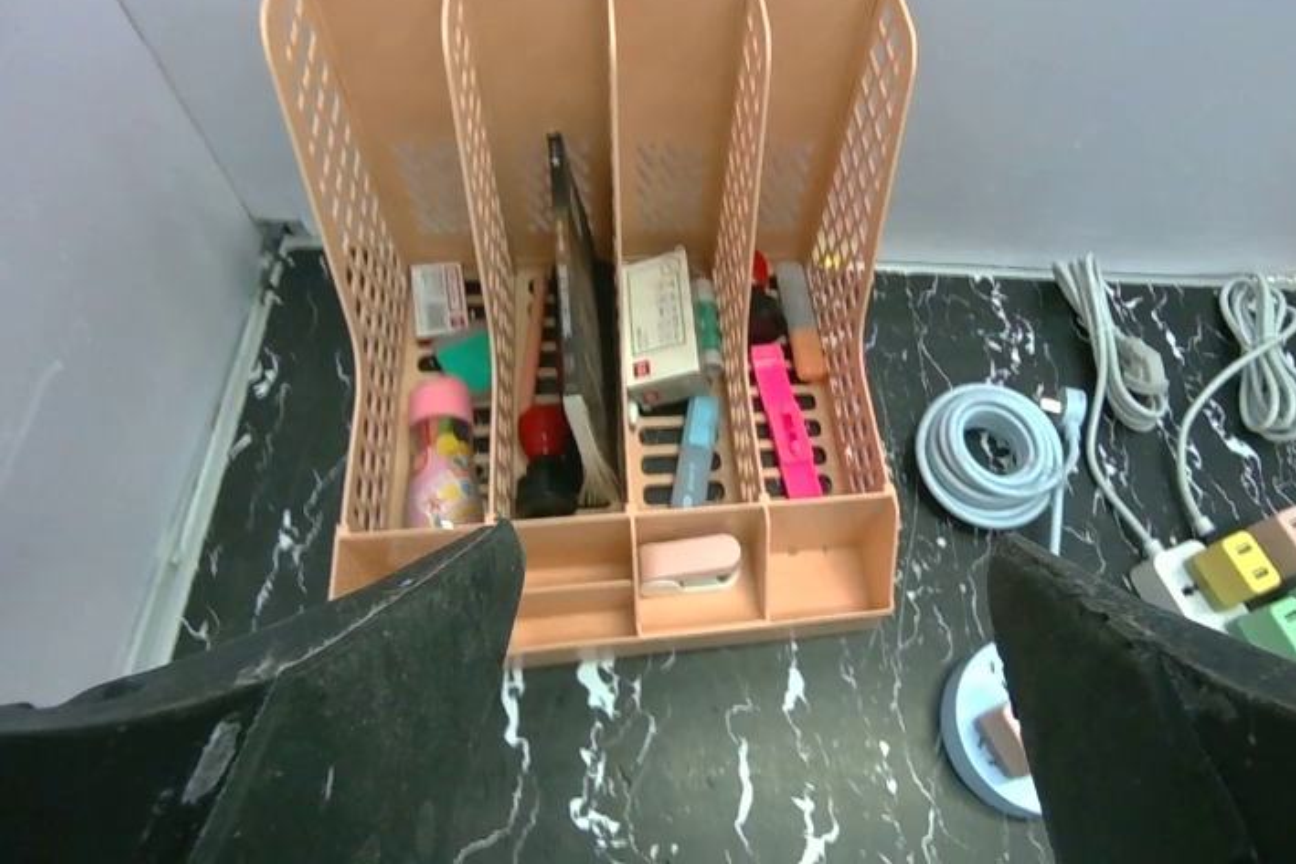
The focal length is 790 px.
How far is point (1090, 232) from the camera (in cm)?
71.0
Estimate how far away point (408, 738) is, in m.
0.10
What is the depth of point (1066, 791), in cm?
10.9
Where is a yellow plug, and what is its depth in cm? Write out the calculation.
Pixel: (1234, 572)
Edge pixels: (1203, 589), (1265, 554)
Size in pixels = √((1265 − 1203)² + (589 − 554)²) = 71 px
Physical size ≈ 4.6 cm
Distance from the camera = focal length × physical size / size in pixels = 790 × 4.6 / 71 = 51.2 cm
